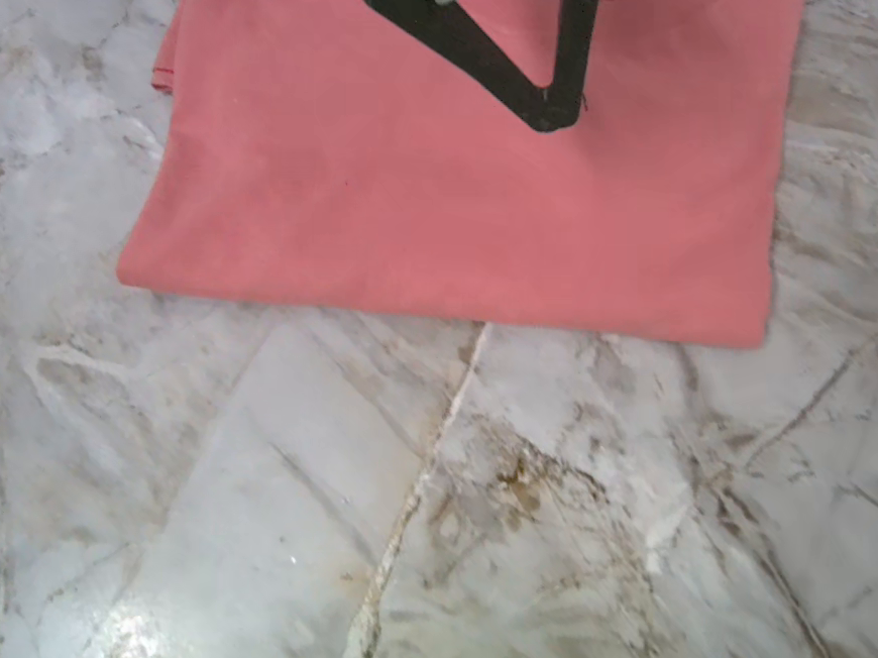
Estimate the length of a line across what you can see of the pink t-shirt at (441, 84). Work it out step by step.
Actual size ≈ 28.7 cm
Opposite edges: (159, 52), (784, 125)
Size in the image = √((784 - 159)² + (125 - 52)²) = 629 px
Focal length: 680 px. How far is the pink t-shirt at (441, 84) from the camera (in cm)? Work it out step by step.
Distance from the camera = focal length × actual size / size in the image = 680 × 28.7 / 629 = 31.0 cm
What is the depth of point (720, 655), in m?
0.241
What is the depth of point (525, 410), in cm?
27.0
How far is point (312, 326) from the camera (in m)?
0.277
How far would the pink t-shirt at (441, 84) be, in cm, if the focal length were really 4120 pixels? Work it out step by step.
Distance from the camera = focal length × actual size / size in the image = 4120 × 28.7 / 629 = 188.0 cm
